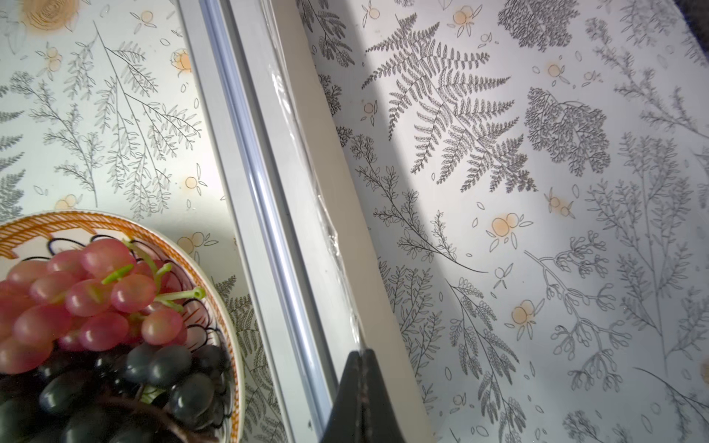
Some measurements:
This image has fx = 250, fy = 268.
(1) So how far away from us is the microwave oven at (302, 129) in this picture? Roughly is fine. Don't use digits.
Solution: no microwave oven visible
(2) Going by depth from the camera, is the spot at (442, 226) the nearer one relative to the spot at (188, 298)?
Solution: no
(3) Does this frame include the plate?
Solution: yes
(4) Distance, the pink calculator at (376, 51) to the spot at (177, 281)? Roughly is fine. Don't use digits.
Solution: not in frame
